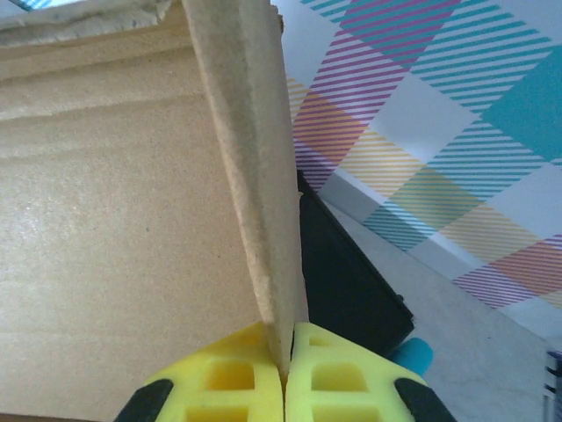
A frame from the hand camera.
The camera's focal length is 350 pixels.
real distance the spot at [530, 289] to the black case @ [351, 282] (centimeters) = 28
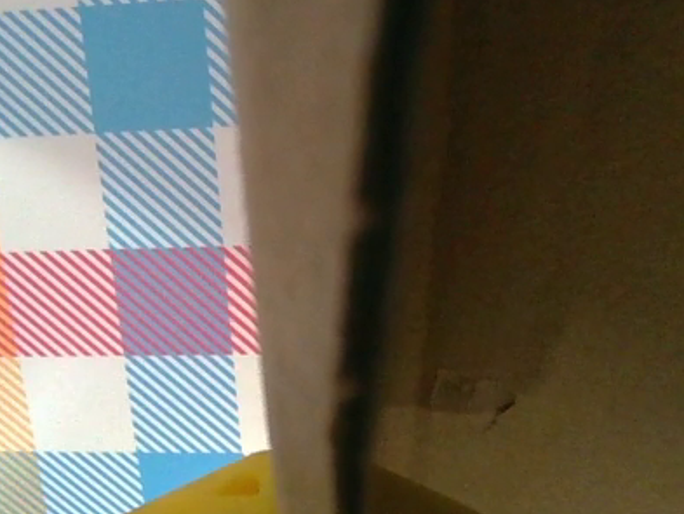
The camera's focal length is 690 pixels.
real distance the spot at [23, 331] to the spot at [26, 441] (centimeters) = 10
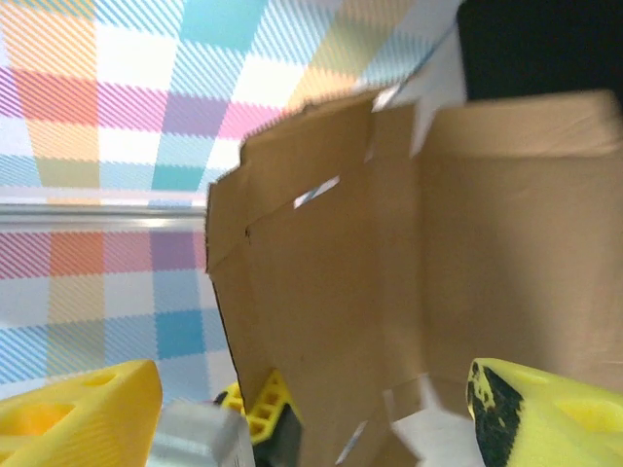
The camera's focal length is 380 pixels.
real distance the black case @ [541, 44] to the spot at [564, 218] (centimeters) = 17
